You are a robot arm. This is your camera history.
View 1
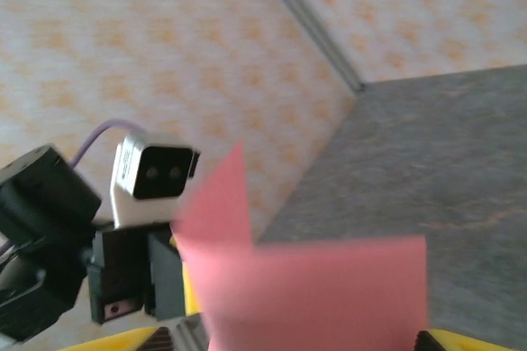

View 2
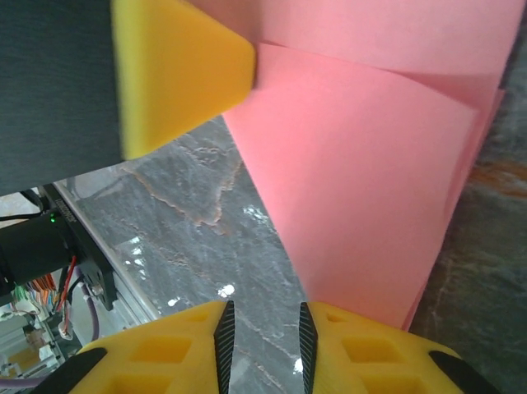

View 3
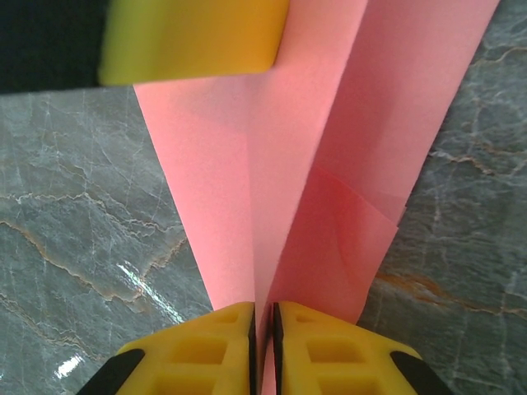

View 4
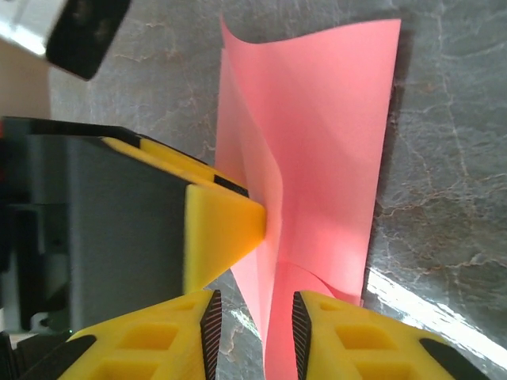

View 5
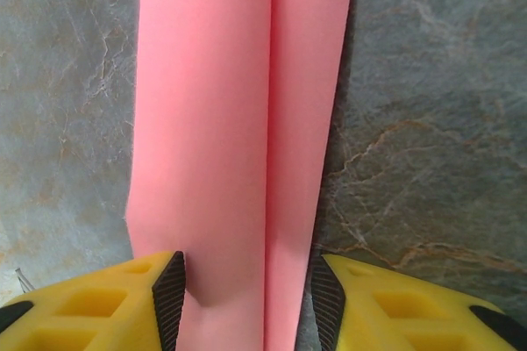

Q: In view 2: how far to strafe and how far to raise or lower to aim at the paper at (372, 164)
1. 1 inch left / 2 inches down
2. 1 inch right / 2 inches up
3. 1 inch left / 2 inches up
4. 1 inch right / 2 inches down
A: 2. 1 inch right / 2 inches up
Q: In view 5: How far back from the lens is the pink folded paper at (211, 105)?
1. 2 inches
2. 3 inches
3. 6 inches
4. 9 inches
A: 2. 3 inches
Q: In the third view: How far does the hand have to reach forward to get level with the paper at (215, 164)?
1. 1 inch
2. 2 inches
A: 1. 1 inch
